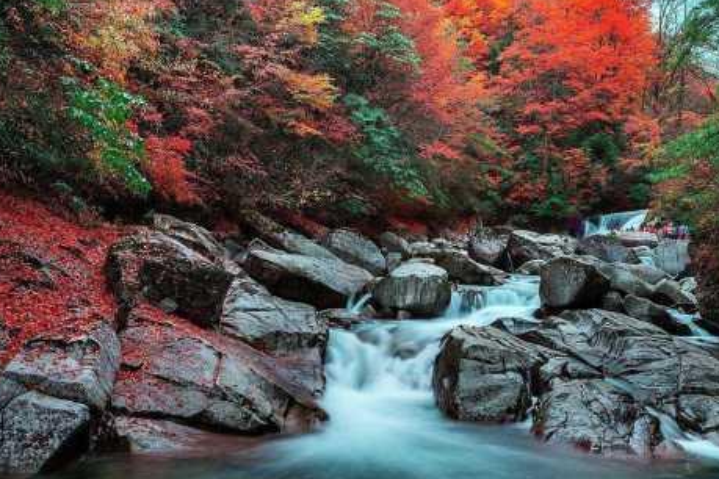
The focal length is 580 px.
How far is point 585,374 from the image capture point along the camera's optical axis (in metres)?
7.45

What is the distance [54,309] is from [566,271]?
27.7 feet

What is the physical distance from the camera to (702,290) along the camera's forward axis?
10091 millimetres

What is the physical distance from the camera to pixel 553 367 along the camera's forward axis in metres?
7.51

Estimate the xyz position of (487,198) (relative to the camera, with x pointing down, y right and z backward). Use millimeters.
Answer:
(-1702, 5289, -23362)

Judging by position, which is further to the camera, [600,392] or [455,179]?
[455,179]

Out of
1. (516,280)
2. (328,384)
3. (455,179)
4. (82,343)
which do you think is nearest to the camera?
(82,343)

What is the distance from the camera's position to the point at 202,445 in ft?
18.7

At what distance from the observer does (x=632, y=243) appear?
17823 millimetres

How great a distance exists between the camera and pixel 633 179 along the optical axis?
78.2 feet

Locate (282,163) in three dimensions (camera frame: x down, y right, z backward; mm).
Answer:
(-1988, -1993, -15254)

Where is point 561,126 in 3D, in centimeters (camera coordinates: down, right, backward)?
(-474, 845, -2361)

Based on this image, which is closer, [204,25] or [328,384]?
[328,384]

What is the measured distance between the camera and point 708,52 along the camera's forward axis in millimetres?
10722

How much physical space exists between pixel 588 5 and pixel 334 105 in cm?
1568

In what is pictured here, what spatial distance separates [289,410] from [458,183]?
50.1 feet

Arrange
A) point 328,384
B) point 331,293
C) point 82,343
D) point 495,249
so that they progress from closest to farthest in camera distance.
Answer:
point 82,343 → point 328,384 → point 331,293 → point 495,249

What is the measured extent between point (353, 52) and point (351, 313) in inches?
360

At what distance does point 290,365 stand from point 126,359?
2336mm

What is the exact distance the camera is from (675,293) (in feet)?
38.4

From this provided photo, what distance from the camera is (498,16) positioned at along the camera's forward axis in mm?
28280

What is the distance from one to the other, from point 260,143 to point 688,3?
2529cm
